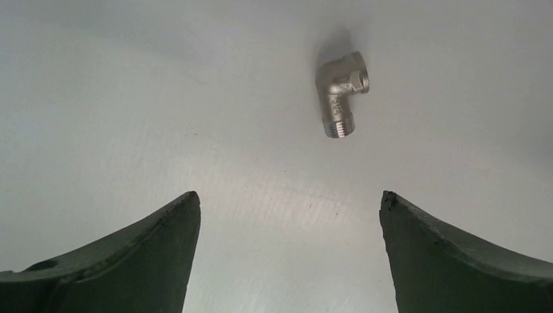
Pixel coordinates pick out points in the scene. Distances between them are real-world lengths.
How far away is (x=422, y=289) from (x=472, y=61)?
188 millimetres

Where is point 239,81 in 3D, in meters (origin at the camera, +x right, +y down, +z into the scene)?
(-0.022, -0.045, 0.210)

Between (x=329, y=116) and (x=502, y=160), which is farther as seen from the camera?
(x=502, y=160)

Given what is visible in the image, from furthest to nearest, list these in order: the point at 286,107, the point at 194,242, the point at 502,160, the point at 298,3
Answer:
1. the point at 502,160
2. the point at 286,107
3. the point at 298,3
4. the point at 194,242

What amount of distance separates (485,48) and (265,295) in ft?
0.82

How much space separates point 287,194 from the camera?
0.25m

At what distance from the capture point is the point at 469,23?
0.21m

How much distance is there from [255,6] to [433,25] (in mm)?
113

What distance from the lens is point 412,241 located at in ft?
0.35

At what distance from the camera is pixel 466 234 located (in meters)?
0.09

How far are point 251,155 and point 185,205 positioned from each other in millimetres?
105

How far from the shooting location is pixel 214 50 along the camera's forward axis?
20.1 cm

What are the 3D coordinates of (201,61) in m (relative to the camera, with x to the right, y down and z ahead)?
(-0.044, -0.056, 0.203)

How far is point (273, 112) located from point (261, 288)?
0.15 meters

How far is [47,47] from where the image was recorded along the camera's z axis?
18.9 centimetres

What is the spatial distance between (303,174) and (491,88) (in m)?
0.15

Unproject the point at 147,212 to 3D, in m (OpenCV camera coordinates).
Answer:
(-0.088, 0.038, 0.238)

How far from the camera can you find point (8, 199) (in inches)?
8.69

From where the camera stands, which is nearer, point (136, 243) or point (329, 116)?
point (136, 243)

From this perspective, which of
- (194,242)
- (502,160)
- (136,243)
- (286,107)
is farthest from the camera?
(502,160)

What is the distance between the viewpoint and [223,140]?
0.23 m

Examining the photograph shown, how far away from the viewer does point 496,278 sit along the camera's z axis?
61 mm
